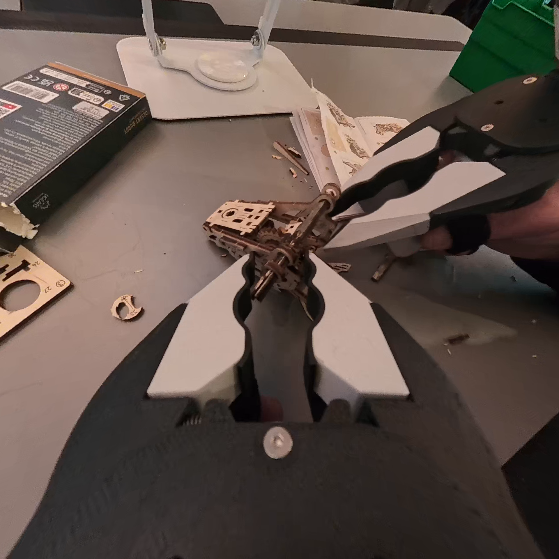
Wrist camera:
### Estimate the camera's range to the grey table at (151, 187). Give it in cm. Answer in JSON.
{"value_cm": 20.8}

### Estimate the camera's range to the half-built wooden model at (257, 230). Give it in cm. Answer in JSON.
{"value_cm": 15.7}

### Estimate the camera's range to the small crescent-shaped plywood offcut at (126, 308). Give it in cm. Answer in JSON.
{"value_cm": 16.0}

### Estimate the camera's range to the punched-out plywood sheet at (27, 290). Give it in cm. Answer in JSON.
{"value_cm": 15.3}

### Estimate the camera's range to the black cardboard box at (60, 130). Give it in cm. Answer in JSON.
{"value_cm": 18.2}

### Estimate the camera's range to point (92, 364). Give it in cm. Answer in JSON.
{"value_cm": 14.2}

